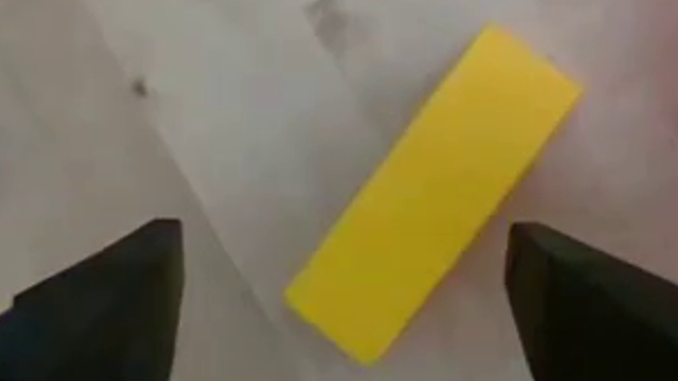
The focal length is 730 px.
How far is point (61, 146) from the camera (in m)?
0.185
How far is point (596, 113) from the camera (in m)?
0.160
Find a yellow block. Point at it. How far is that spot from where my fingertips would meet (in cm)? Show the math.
Where the fingertips would meet: pixel (356, 244), depth ≈ 10.9 cm
Yellow block: pixel (490, 117), depth ≈ 15.0 cm
Ahead = object depth − fingertip depth = 15.0 − 10.9 = 4.1 cm
Right of the fingertips ≈ 3.2 cm
Down from the fingertips ≈ -1.9 cm
Straight-line distance = √(ahead² + right² + down²) = √(4.1² + 3.2² + (-1.9)²) = 5.5 cm
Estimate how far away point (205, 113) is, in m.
0.178
